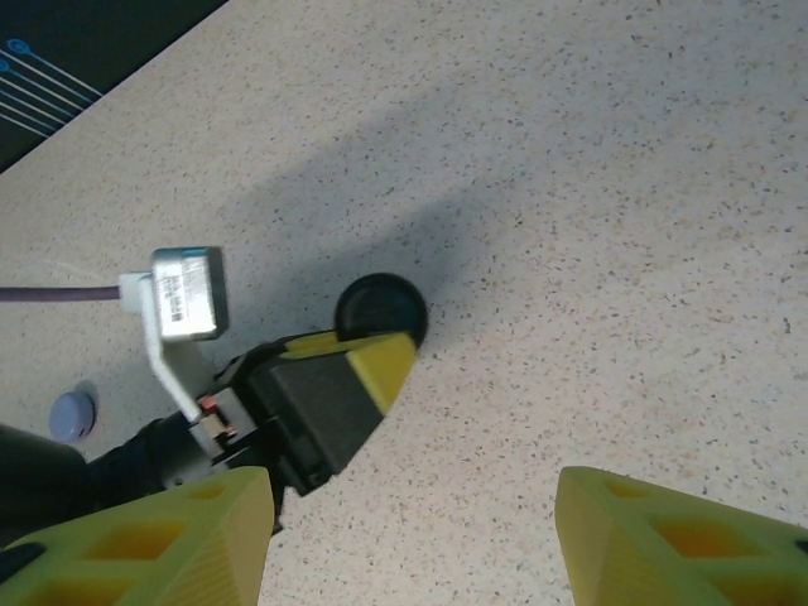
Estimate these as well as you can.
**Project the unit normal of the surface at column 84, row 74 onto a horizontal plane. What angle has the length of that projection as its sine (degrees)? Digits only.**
88

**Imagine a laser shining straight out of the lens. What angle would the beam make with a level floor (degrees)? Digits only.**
61

